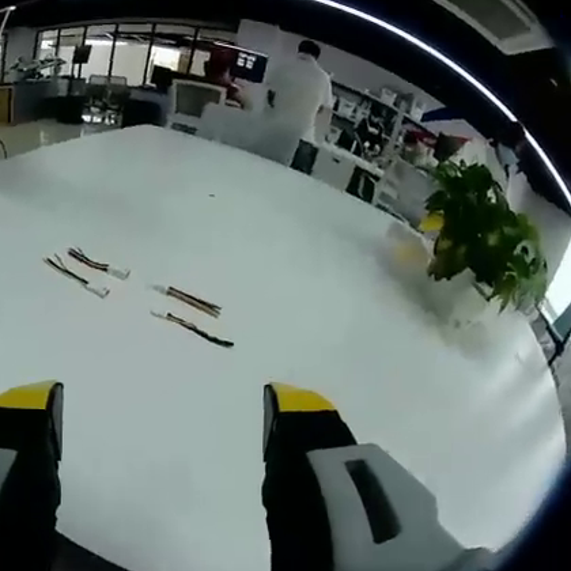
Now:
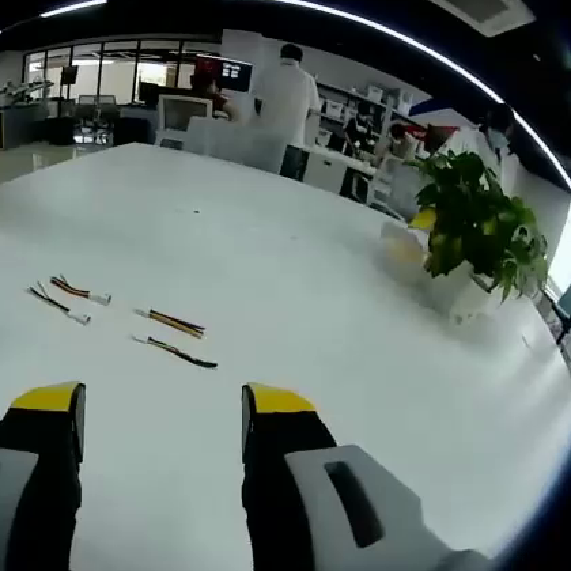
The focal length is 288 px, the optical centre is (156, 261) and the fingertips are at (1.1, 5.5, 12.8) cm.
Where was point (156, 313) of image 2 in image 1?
[174, 290]
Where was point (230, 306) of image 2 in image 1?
[245, 289]
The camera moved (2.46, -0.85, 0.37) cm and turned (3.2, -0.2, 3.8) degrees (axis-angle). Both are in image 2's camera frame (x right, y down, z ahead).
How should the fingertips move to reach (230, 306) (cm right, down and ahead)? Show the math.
Match in image 1: (245, 289)
Lens distortion: small
Corrected for the turn = (245, 289) rotated by (-3.2, 0.2, -3.8) degrees = (249, 299)
Disparity in x = 249 - 230 = 19 px
Pixels from centre = 249 - 156 = 93 px
Depth = (focal length * move right - pixels from centre * move ahead) / disparity = (288 * 2.46 - 93 * 0.37) / 19 = (708.48 - 34.41) / 19 = 674.07 / 19 = 35.5 cm
Right of the camera: about 9.4 cm
Down from the camera: about 5.8 cm
From the fingertips = (right, down, depth) - fingertips = (9.4, 5.8, 35.5) - (1.1, 5.5, 12.8) = (8.3, 0.3, 22.7) cm
Is that point where the fingertips would close? no
